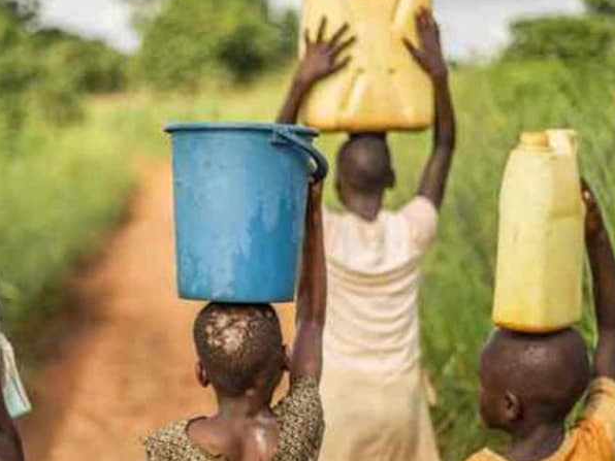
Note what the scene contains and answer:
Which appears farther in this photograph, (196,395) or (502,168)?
(196,395)

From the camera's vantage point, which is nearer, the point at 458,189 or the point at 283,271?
the point at 283,271

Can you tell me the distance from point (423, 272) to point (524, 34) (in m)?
4.89

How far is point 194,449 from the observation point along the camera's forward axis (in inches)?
96.6

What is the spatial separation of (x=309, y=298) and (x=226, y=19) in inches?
1063

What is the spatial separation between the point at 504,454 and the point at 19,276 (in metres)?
5.63

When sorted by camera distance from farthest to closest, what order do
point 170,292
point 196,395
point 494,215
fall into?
point 170,292 > point 196,395 > point 494,215

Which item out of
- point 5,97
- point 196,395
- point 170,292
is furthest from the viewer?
point 5,97

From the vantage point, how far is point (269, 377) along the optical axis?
247 centimetres

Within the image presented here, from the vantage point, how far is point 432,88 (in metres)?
4.03

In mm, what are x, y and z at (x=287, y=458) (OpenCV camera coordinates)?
(-35, 389, 2506)

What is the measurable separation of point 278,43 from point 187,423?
2748cm

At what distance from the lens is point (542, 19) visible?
41.3 feet

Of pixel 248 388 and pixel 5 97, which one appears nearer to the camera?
pixel 248 388

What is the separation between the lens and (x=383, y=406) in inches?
158

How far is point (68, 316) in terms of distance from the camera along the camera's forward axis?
8801 millimetres

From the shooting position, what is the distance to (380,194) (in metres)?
3.99

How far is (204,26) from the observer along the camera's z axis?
29564 mm

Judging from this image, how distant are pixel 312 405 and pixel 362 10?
165cm

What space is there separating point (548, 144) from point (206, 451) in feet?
2.83

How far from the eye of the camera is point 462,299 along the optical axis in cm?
579

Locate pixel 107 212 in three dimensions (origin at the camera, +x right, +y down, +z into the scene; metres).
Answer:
(-1.79, -0.16, 13.03)

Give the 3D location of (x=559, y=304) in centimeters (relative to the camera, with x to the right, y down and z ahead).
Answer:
(46, 13, 269)
